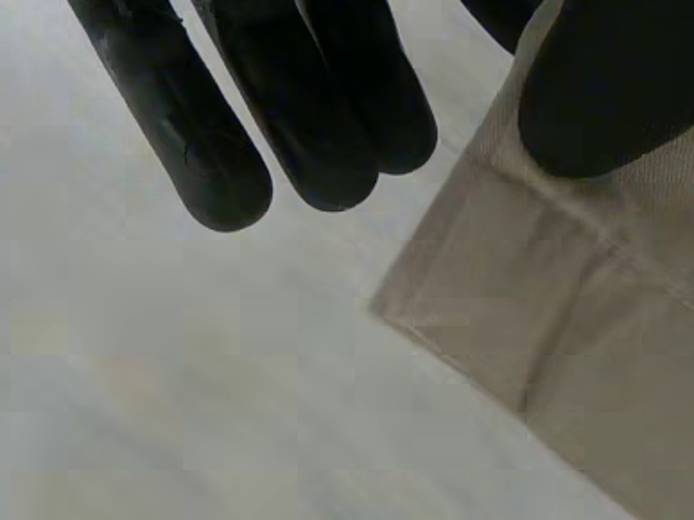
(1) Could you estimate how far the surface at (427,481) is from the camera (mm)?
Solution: 510 millimetres
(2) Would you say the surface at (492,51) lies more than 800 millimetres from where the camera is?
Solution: no
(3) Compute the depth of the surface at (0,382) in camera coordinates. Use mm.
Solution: 530 millimetres
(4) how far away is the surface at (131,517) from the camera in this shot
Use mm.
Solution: 514 millimetres
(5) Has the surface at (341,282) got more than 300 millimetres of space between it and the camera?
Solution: yes
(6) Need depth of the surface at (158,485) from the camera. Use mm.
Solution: 516 millimetres
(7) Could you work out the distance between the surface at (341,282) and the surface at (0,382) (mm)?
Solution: 252 millimetres
